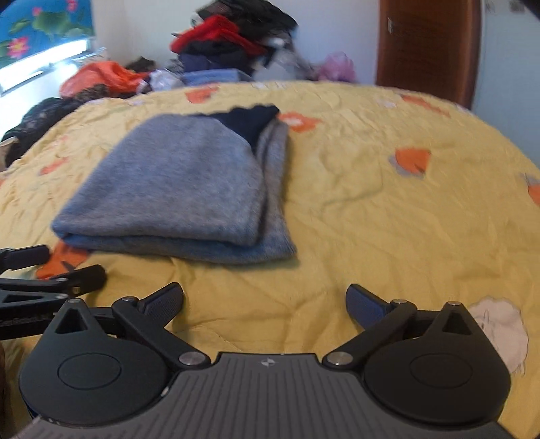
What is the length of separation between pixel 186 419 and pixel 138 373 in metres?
0.02

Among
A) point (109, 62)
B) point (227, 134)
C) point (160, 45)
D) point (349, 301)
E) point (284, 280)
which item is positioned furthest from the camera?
point (160, 45)

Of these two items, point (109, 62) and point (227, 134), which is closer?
point (227, 134)

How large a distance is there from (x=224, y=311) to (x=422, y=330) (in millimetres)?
108

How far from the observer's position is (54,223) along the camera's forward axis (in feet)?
0.56

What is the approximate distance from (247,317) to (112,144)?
1.310ft

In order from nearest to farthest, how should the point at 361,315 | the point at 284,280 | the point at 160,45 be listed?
1. the point at 361,315
2. the point at 284,280
3. the point at 160,45

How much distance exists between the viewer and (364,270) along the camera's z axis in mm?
159

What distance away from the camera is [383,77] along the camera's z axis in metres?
1.82

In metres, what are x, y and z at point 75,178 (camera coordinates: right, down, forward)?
(-0.283, -0.071, 0.287)

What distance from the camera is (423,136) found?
1.109 feet

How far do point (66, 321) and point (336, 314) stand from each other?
13.5 cm

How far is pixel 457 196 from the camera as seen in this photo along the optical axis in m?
0.21

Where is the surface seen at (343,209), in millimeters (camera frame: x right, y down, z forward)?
(66, -14, 208)

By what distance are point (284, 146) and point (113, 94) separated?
0.95 m

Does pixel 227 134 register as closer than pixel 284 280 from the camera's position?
No

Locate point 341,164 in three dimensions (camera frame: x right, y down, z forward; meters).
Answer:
(0.082, -0.067, 0.262)

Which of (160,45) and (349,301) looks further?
(160,45)

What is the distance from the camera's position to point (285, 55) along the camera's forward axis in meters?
1.60

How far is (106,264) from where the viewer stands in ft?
0.56

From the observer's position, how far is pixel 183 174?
21.5 cm

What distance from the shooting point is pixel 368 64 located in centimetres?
182.5

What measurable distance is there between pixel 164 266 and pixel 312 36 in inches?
95.18
